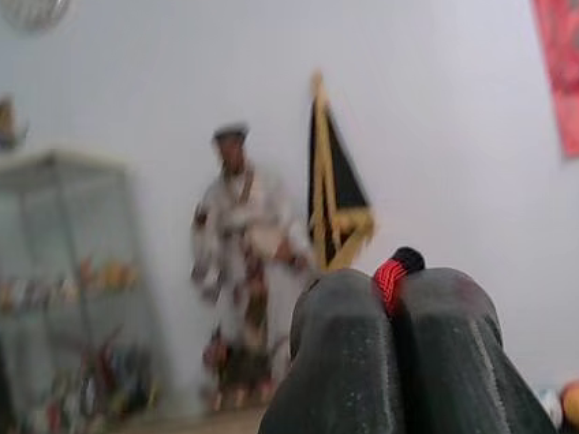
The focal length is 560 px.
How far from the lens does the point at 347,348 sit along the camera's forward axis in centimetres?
6.6

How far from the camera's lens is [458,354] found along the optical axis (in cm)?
6.4

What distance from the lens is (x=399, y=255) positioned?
0.335ft

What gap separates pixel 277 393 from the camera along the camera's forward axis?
0.231 ft

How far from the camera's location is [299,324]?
0.268 feet

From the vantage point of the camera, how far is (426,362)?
65mm

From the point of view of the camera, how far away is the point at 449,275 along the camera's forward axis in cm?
8.7

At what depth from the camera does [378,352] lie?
0.215ft

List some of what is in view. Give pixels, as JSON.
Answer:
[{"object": "red hanger", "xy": [396, 275]}]
